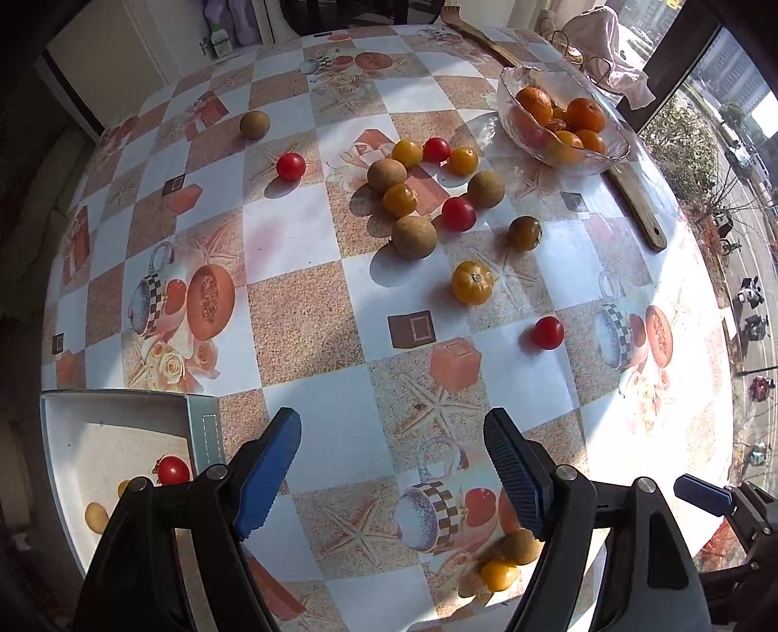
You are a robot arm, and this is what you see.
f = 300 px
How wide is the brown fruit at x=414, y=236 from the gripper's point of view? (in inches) 1.0 in.
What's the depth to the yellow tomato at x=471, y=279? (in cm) 15.6 cm.
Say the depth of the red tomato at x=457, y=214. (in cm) 17.2 cm.
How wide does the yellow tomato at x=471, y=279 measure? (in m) 0.024 m.
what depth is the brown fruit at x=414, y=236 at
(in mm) 162 mm.
